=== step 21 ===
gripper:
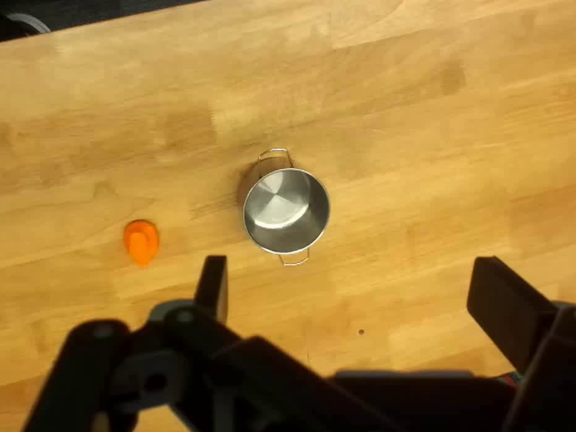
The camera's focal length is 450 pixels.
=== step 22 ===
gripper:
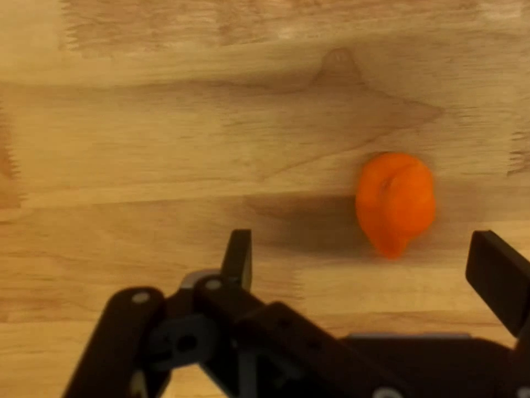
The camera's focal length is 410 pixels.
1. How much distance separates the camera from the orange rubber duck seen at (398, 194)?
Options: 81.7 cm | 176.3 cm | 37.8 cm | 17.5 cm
17.5 cm
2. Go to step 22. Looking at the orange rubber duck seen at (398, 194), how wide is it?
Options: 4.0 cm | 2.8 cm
4.0 cm
